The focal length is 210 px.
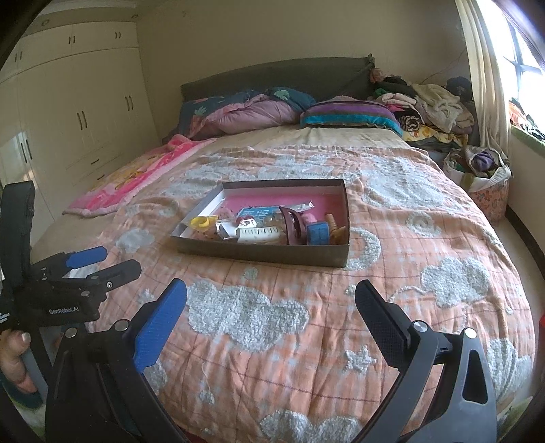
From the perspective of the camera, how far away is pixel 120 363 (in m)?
0.046

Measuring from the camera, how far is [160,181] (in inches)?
30.00

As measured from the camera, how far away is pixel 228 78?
6.147 feet

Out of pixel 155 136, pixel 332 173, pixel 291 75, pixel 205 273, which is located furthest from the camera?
pixel 155 136

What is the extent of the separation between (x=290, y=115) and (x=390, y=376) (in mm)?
1455

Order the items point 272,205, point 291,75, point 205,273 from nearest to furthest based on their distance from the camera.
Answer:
1. point 205,273
2. point 272,205
3. point 291,75

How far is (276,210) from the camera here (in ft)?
1.413

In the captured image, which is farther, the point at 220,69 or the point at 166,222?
the point at 220,69

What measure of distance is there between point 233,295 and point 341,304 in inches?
5.78

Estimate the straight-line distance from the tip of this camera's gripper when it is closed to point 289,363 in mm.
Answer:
132

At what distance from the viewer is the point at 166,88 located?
2.128m

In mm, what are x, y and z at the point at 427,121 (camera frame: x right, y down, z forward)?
(1233, -802, 1147)

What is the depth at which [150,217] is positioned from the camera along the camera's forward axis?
1.645 ft

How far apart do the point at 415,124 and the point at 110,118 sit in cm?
316.3

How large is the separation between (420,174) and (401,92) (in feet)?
4.406

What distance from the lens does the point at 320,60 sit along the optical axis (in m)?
1.613

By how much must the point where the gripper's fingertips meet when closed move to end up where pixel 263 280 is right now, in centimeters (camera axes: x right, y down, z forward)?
(-1.1, 4.4, 16.2)

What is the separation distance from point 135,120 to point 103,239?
2.615 meters

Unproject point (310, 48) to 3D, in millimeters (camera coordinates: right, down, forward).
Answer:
(414, -1848, 1607)

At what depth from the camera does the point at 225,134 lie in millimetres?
1409

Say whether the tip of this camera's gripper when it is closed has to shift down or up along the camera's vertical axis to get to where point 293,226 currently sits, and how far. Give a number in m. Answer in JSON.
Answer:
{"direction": "up", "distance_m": 0.033}

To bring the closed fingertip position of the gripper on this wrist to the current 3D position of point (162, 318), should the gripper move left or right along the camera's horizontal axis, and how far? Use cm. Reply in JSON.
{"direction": "left", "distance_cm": 5.2}

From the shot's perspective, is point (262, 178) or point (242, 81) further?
point (242, 81)

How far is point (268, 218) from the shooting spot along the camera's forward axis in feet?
1.177

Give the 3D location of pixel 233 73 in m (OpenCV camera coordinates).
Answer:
(-0.417, -1.658, 1.842)

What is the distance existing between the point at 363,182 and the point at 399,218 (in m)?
0.177

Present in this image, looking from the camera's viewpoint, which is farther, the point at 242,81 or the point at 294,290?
the point at 242,81
